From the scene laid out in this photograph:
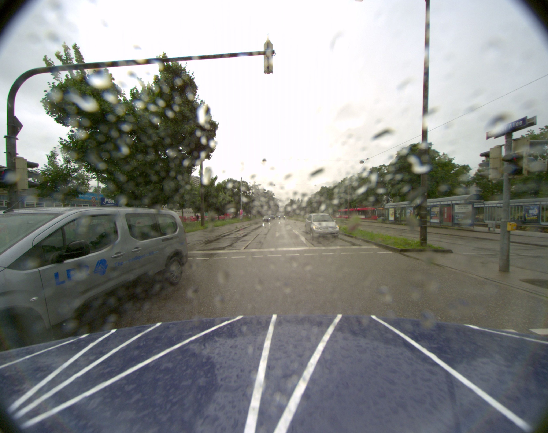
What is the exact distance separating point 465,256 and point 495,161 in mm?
4226

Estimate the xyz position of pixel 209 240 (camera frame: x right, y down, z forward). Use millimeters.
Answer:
(-4676, 1538, 13669)

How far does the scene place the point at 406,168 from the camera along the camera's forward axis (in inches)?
1841

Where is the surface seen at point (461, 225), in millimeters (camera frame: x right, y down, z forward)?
(17589, 672, 18127)

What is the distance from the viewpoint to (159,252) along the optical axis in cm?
401

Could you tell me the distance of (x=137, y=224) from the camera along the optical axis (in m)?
3.63

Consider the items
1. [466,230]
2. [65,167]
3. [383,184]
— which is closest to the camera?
[65,167]

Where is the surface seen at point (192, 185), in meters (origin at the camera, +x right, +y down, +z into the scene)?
(-15.03, -5.97, 35.00)

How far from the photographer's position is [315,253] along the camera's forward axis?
8202mm

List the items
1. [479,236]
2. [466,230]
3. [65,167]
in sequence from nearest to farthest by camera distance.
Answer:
[479,236]
[65,167]
[466,230]

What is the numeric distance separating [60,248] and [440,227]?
26.1 m

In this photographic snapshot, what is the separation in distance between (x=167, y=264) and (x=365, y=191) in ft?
219

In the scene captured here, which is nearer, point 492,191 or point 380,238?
point 380,238

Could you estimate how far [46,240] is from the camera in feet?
7.25

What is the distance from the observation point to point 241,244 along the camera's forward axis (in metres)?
11.4

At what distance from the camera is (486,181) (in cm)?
508

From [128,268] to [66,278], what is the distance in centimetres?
88

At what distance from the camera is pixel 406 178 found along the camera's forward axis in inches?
1812

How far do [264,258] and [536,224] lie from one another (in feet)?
104

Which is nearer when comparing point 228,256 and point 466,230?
point 228,256

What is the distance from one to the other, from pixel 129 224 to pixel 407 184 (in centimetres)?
5593

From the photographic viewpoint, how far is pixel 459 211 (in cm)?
1819

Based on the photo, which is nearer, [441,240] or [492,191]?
[441,240]
